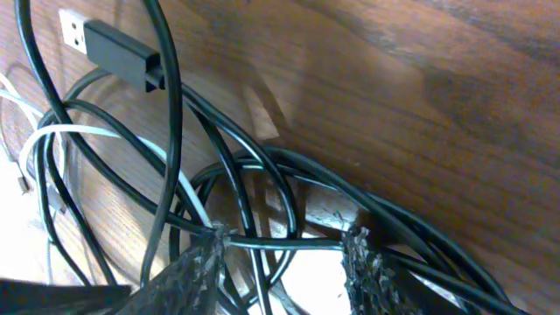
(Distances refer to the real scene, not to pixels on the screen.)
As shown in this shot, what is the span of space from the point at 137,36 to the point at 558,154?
6.17 inches

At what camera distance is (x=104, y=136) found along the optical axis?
0.525 ft

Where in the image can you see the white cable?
[80,129]

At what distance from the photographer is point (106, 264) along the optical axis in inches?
7.49

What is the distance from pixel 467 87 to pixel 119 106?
152mm

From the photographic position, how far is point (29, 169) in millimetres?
216

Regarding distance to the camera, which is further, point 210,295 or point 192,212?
point 192,212

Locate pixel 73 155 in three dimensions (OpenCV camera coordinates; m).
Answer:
(-0.133, -0.001, 0.183)

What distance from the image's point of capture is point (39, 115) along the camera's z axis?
191 millimetres

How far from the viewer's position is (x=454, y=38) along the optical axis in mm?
74

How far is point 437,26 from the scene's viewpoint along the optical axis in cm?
7.5

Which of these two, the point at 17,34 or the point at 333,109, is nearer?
the point at 333,109

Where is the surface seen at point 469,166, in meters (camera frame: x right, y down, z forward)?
(0.054, 0.003, 0.079)

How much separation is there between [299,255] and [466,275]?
5.6cm

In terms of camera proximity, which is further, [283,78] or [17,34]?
[17,34]

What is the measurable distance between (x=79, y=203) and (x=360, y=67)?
0.665 feet

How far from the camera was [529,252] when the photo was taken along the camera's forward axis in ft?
0.251

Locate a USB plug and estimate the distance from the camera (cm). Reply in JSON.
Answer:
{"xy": [109, 44], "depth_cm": 12.2}

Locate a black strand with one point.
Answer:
(280, 243)

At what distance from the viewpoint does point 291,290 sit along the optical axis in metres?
0.119
